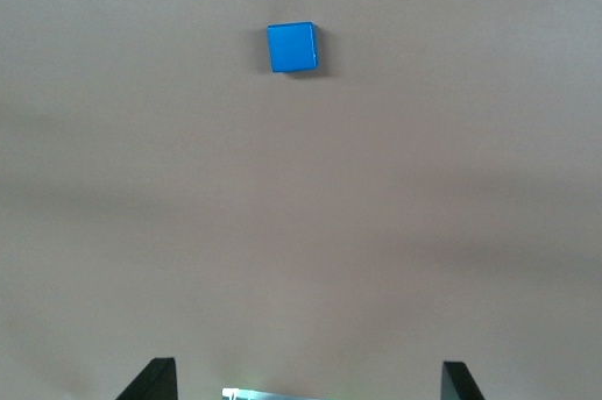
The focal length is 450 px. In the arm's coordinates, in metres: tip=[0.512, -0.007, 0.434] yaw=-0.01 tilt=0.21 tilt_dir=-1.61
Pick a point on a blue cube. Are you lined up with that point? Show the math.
Blue cube: pixel (291, 48)
Going straight down, the gripper lands at: (334, 144)
Offset right in the picture ≈ -0.043 m
Offset up in the picture ≈ 0.117 m
Picture right, in the arm's axes = (cos(yaw), sin(yaw)) = (cos(-0.01), sin(-0.01)) = (1.000, -0.010)
Picture up, in the arm's axes = (-sin(yaw), cos(yaw)) = (0.010, 1.000)
Move = offset right × picture right + offset up × picture up = -0.043 × (1.000, -0.010) + 0.117 × (0.010, 1.000) = (-0.042, 0.117) m
Target = tip + move = (0.512, -0.007) + (-0.042, 0.117) = (0.470, 0.110) m
Length of the move = √((-0.042)² + 0.117²) = 0.124 m
Lined up (within 0.02 m)? 0.124 ≥ 0.02, so no
